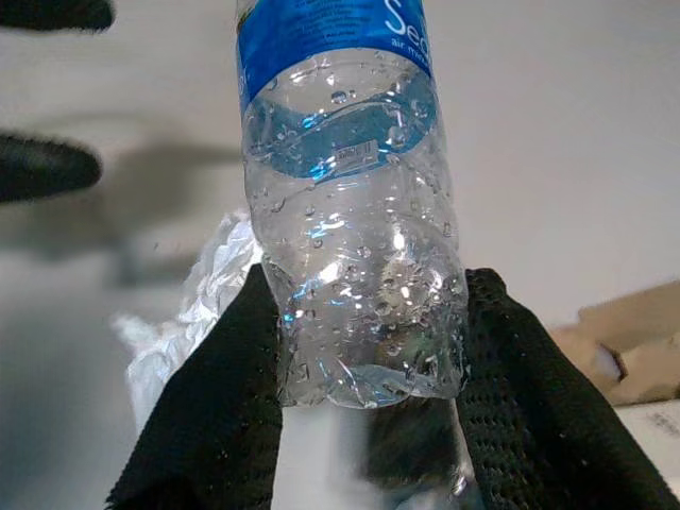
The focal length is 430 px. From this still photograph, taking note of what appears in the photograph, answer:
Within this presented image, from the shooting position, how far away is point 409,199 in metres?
0.09

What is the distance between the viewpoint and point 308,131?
0.295 feet

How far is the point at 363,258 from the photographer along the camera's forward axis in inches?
3.17

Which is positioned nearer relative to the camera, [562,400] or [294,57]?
[562,400]

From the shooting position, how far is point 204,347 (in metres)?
0.07

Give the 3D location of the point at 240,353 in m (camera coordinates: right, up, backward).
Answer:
(-0.016, -0.016, -0.068)

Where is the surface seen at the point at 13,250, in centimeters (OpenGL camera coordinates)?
(-17.6, 0.0, -22.9)

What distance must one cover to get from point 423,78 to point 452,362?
6.2 cm

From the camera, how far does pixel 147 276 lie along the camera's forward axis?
227mm

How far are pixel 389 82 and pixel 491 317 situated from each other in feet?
0.17

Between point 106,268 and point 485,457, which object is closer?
point 485,457

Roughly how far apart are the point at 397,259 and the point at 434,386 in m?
0.02

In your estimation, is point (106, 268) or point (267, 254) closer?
point (267, 254)

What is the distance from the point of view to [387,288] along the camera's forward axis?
0.08 meters

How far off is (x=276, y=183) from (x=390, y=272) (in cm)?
3.1

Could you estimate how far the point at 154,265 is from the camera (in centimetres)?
23.1

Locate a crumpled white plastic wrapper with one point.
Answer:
(201, 308)

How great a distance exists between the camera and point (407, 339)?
0.257 ft
